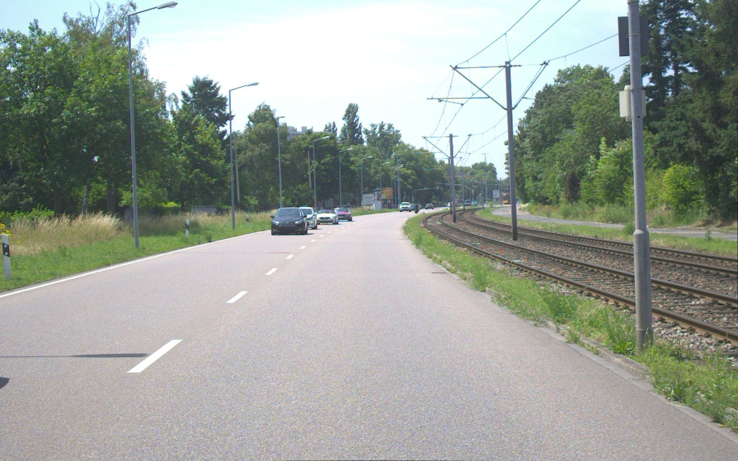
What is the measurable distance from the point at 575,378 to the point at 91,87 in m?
56.3

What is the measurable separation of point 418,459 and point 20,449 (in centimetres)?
253

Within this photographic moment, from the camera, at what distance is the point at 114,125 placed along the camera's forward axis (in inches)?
2501

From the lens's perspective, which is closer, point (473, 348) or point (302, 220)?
point (473, 348)

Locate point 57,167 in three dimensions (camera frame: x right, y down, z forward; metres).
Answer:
(-16.66, -3.12, 70.90)

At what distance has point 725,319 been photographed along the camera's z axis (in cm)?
1732

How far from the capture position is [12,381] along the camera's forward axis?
38.0 feet

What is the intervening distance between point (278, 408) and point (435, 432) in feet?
4.77

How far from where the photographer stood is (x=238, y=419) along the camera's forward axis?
9.40 metres

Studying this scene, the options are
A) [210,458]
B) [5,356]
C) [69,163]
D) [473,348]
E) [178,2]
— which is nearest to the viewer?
[210,458]

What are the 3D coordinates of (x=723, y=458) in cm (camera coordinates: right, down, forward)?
(216, 140, 796)

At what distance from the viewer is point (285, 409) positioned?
983 centimetres

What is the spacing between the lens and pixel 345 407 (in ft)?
32.6

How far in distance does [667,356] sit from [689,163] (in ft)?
207

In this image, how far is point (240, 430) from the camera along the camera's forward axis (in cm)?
899

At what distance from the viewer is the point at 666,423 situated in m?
9.31

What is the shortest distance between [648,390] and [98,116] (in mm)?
55038

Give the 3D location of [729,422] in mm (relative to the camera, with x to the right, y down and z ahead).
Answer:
(2525, 1355, 9159)

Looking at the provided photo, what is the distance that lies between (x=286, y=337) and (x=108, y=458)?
7.36 m

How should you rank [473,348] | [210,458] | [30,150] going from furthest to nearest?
[30,150] → [473,348] → [210,458]

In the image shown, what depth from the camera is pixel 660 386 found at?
1115 cm

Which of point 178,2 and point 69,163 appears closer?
point 178,2

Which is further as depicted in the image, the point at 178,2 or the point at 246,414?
the point at 178,2
